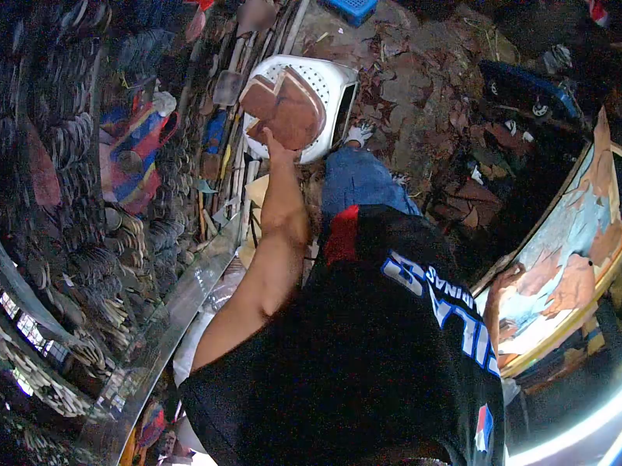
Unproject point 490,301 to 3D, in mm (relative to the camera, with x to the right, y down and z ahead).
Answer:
(465, 177, 472)

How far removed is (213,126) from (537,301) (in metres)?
1.715

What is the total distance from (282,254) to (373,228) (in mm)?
188

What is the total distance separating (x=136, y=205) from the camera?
28.88 inches

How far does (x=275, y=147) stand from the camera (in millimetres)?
562

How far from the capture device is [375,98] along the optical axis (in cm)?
105.0

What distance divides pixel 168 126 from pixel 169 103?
0.108 metres

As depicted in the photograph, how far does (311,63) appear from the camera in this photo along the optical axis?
21.34 inches

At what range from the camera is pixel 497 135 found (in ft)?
2.623

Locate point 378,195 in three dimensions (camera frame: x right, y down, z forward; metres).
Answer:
(0.151, -0.085, 0.520)

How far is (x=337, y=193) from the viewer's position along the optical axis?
59.7 centimetres

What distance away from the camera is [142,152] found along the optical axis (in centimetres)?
69.0

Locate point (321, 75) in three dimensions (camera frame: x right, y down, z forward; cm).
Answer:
(2.7, -42.8, 55.0)

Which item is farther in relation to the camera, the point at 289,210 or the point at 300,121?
the point at 300,121

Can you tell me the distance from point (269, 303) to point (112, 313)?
85.1 centimetres

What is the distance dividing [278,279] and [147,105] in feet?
2.773

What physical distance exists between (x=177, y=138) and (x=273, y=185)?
2.438ft

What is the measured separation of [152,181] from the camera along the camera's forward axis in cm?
79.3

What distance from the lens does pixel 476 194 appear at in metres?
0.861
